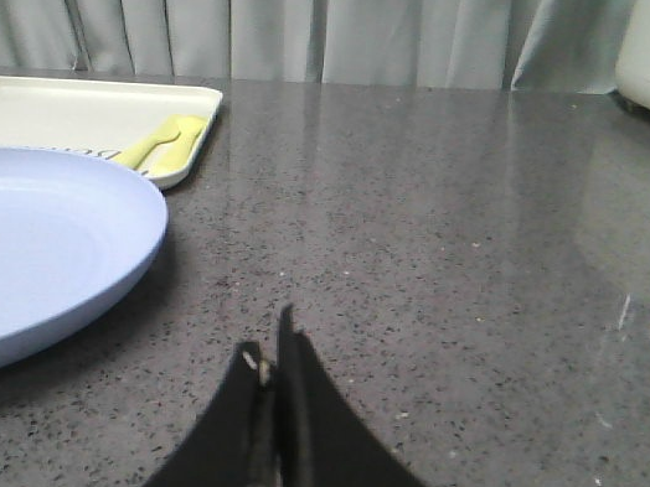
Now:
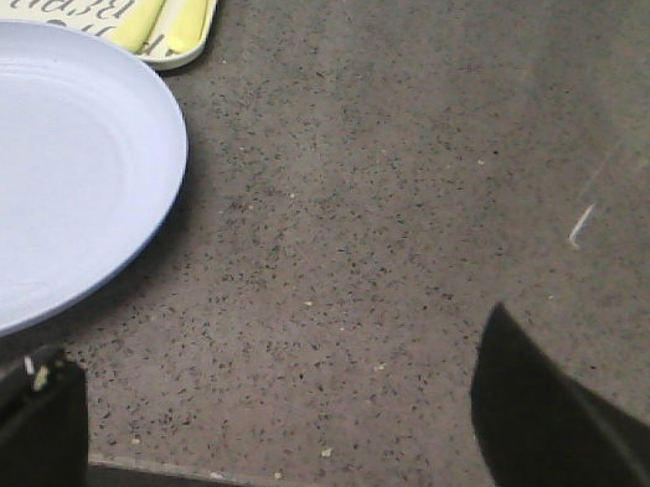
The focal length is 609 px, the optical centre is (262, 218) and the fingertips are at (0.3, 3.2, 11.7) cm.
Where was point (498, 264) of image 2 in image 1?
[517, 320]
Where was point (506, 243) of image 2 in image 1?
[521, 304]
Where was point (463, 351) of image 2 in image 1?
[500, 396]
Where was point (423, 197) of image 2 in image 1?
[422, 271]
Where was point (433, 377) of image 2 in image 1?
[470, 423]
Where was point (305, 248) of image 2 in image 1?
[300, 314]
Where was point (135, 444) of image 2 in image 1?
out of view
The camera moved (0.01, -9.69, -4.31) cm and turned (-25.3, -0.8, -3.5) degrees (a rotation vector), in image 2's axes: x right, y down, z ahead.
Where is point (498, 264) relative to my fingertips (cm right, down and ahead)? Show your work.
Same point in image 1: (517, 320)
Lens distortion: small
Corrected for the turn = (517, 320) rotated by (25.3, 0.8, 3.5) degrees = (534, 62)
Disparity in y = 62 - 264 = -202 px
Pixels from centre = 62 - 218 = -156 px
Depth = (focal length * move down - pixels from centre * move ahead) / disparity = (609 * (-9.69) - (-156) * (-4.31)) / (-202) = (-5901.21 - 672.36) / (-202) = -6573.57 / (-202) = 32.5 cm
Right of the camera = (x - centre x) * depth / focal length = (498 - 262) * 32.5 / 609 = 12.6 cm
Down from the camera = (y - centre y) * depth / focal length = (264 - 218) * 32.5 / 609 = 2.5 cm
From the fingertips = (right, down, depth) - fingertips = (12.6, 2.5, 32.5) - (0.3, 3.2, 11.7) = (12.3, -0.7, 20.8) cm
Between the fingers? no
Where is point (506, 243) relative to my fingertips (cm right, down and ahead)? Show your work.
Same point in image 1: (521, 304)
Lens distortion: small
Corrected for the turn = (521, 304) rotated by (25.3, 0.8, 3.5) degrees = (542, 46)
Disparity in y = 46 - 243 = -197 px
Pixels from centre = 46 - 218 = -172 px
Depth = (focal length * move down - pixels from centre * move ahead) / disparity = (609 * (-9.69) - (-172) * (-4.31)) / (-197) = (-5901.21 - 741.32) / (-197) = -6642.53 / (-197) = 33.7 cm
Right of the camera = (x - centre x) * depth / focal length = (506 - 262) * 33.7 / 609 = 13.5 cm
Down from the camera = (y - centre y) * depth / focal length = (243 - 218) * 33.7 / 609 = 1.4 cm
From the fingertips = (right, down, depth) - fingertips = (13.5, 1.4, 33.7) - (0.3, 3.2, 11.7) = (13.2, -1.8, 22.0) cm
Between the fingers? no
